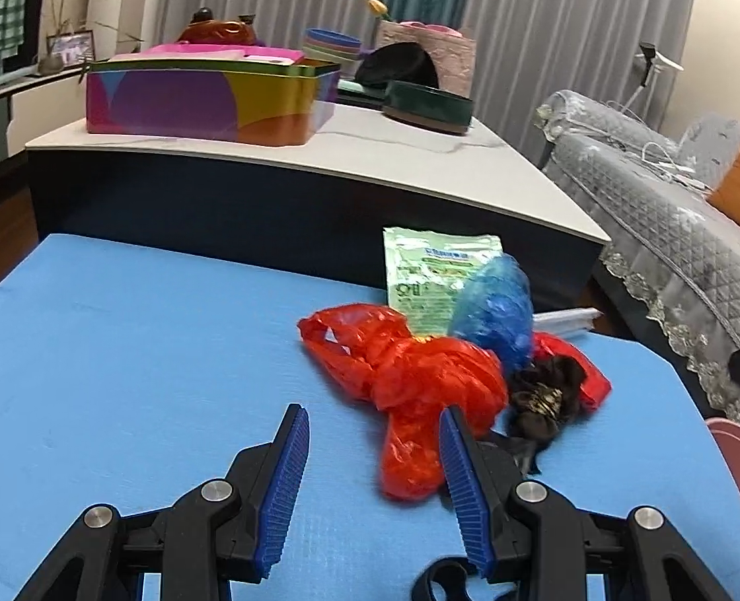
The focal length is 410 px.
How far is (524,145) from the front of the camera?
2.020m

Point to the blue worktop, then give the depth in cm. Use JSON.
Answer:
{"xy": [78, 345], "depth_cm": 23.2}

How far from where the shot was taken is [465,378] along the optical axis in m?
0.189

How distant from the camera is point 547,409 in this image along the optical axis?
0.229 m

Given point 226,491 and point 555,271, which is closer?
point 226,491

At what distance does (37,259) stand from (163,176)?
0.507 ft

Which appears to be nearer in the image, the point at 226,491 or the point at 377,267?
the point at 226,491

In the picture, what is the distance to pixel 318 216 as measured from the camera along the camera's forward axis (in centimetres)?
32.5

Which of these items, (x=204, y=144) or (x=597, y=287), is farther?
(x=597, y=287)

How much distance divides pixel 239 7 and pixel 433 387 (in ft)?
7.321

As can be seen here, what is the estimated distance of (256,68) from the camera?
11.48 inches

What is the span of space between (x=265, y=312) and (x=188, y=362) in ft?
0.249

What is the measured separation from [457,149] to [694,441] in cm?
42.6

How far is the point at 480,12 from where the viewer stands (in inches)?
64.14

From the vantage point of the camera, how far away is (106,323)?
0.255 metres

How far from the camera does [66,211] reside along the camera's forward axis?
32.3 cm

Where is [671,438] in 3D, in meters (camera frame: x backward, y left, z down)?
(-0.268, -0.263, 0.119)

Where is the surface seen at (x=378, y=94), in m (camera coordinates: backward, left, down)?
(-0.646, -0.014, -0.360)
